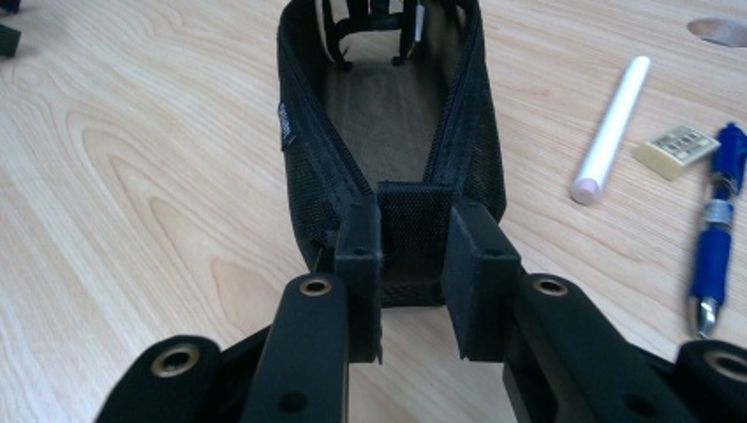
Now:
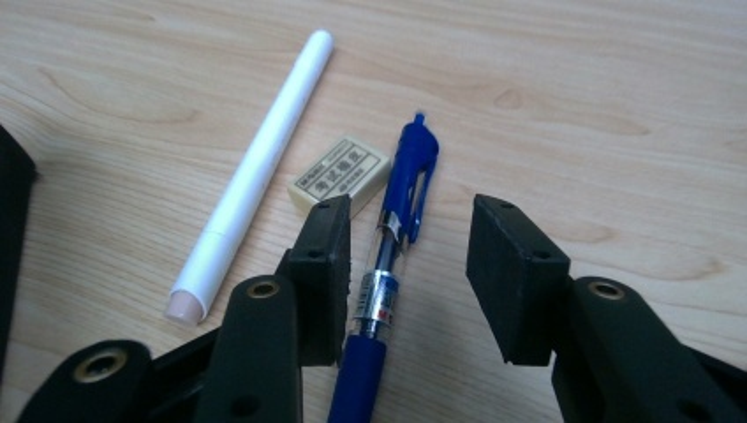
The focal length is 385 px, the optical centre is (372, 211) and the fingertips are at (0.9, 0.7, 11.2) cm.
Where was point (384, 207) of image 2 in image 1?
[716, 170]
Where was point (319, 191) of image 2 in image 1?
[671, 149]
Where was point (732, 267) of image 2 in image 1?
out of view
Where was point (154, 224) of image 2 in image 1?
[537, 146]
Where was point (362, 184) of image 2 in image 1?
[701, 152]
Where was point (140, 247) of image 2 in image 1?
[533, 156]
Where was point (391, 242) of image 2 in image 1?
[727, 190]
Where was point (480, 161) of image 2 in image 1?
out of view
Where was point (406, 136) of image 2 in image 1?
[725, 134]
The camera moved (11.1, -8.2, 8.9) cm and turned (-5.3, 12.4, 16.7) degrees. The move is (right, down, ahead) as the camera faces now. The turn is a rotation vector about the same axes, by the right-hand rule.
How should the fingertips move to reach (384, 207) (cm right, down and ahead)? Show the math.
In image 1: (716, 170)
Lens distortion: small
Without the rotation = (716, 170) rotated by (5.3, -12.4, -16.7) degrees = (569, 67)
Parallax in x = 569 - 384 = 185 px
Pixels from centre = 569 - 372 = 197 px
Depth = (focal length * move right - pixels from centre * move ahead) / parallax = (385 * 11.1 - 197 * 8.9) / 185 = (4273.5 - 1753.3) / 185 = 2520.2 / 185 = 13.6 cm
Right of the camera = (x - centre x) * depth / focal length = (384 - 372) * 13.6 / 385 = 0.4 cm
Down from the camera = (y - centre y) * depth / focal length = (207 - 211) * 13.6 / 385 = -0.1 cm
Offset = (right, down, depth) - fingertips = (0.4, -0.1, 13.6) - (0.9, 0.7, 11.2) = (-0.5, -0.8, 2.4) cm
Between the fingers? no
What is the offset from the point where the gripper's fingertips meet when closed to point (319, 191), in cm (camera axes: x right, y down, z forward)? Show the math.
In image 1: (671, 149)
Lens distortion: small
Without the rotation = (671, 149) rotated by (5.3, -12.4, -16.7) degrees = (531, 57)
Parallax in x = 531 - 319 = 212 px
Pixels from centre = 531 - 372 = 159 px
Depth = (focal length * move right - pixels from centre * move ahead) / parallax = (385 * 11.1 - 159 * 8.9) / 212 = (4273.5 - 1415.1) / 212 = 2858.4 / 212 = 13.5 cm
Right of the camera = (x - centre x) * depth / focal length = (319 - 372) * 13.5 / 385 = -1.9 cm
Down from the camera = (y - centre y) * depth / focal length = (191 - 211) * 13.5 / 385 = -0.7 cm
Offset = (right, down, depth) - fingertips = (-1.9, -0.7, 13.5) - (0.9, 0.7, 11.2) = (-2.8, -1.4, 2.3) cm
Between the fingers? no
